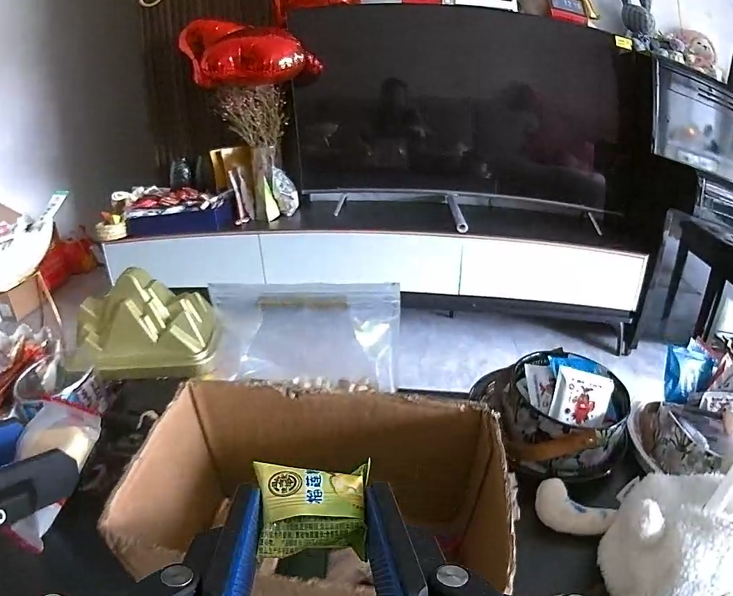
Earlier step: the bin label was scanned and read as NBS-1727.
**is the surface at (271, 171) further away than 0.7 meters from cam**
yes

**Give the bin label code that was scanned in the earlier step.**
The scanned bin label code was NBS-1727.

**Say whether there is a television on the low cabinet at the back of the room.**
Yes, there is a television on the low cabinet.

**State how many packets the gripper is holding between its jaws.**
One packet

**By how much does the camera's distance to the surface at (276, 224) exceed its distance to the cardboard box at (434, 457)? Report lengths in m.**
approx. 1.08 meters

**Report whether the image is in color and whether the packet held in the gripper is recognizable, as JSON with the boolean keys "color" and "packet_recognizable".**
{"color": true, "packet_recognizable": true}

